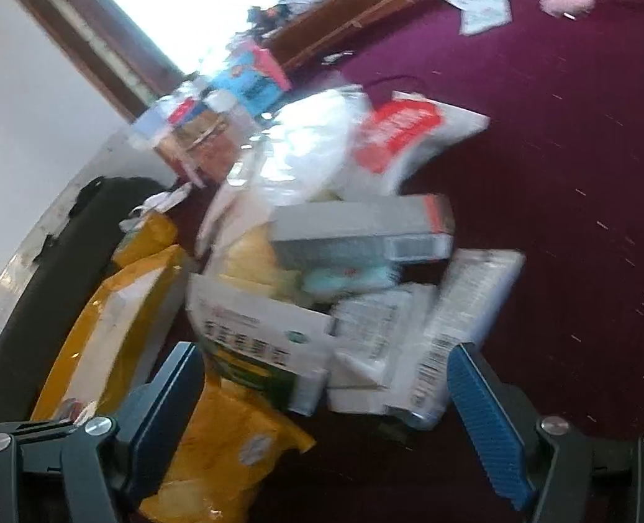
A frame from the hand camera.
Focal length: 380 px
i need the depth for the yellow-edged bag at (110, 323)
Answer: About 46.7 centimetres.
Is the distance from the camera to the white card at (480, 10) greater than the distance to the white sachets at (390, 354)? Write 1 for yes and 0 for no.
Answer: 1
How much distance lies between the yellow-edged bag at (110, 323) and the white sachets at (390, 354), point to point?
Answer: About 44.8 centimetres.
